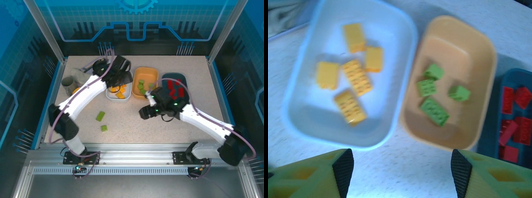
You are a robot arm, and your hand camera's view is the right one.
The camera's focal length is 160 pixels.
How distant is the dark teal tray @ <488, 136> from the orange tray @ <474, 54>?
About 18 cm

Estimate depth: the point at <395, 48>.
About 33 cm

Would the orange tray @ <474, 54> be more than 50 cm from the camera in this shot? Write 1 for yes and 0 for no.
0

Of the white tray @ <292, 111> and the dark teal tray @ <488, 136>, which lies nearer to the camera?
The white tray

